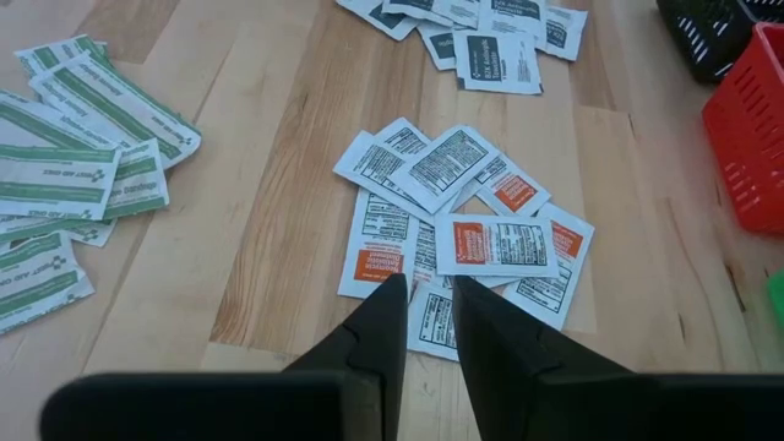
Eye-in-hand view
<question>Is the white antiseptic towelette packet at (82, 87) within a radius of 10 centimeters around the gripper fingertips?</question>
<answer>no</answer>
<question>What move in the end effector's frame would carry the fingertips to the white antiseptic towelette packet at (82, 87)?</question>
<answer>Move 173 millimeters to the left, 48 millimeters up and 123 millimeters forward.</answer>
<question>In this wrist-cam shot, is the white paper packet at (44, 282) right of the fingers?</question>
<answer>no</answer>
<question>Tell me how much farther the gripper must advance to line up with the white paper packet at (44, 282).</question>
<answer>52 millimeters along the approach axis.</answer>
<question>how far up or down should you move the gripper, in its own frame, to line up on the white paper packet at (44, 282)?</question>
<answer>The up/down move of the end effector in its own frame that lines it up with the white paper packet at (44, 282) is 28 millimeters down.</answer>
